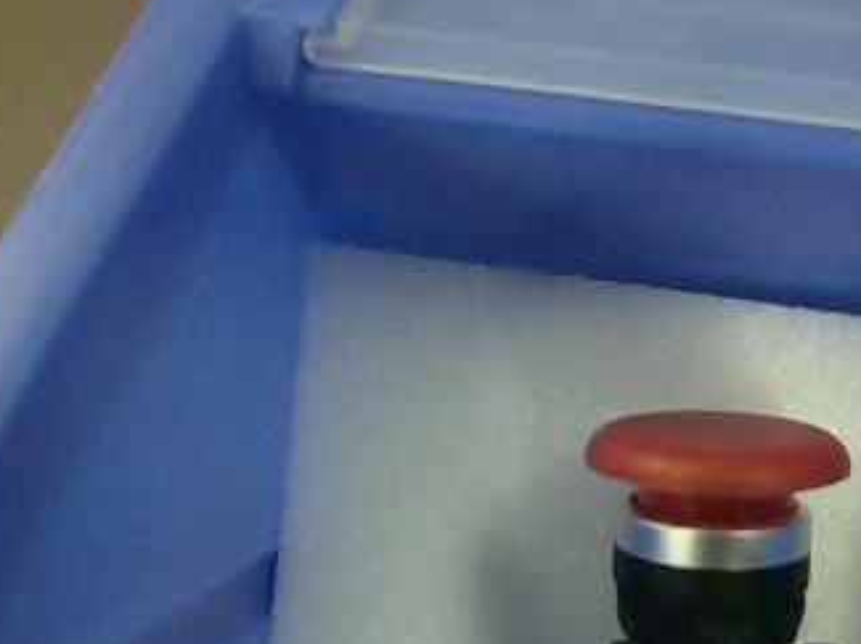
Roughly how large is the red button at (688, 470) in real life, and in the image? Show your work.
Actual span ≈ 3.7 cm
Endpoints: (597, 470), (849, 470)
Span in pixels = 849 - 597 = 252 px
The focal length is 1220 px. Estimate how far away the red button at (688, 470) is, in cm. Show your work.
Depth = focal length · actual span / span in pixels = 1220 · 3.7 / 252 = 17.9 cm
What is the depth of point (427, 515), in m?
0.208
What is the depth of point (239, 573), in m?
0.191
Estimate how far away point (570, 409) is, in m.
0.205
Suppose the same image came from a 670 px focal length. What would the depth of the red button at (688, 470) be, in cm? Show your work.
Depth = focal length · actual span / span in pixels = 670 · 3.7 / 252 = 9.8 cm
